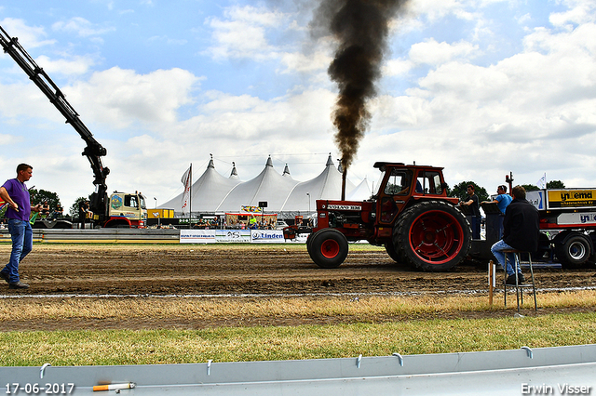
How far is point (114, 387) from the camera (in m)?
2.572
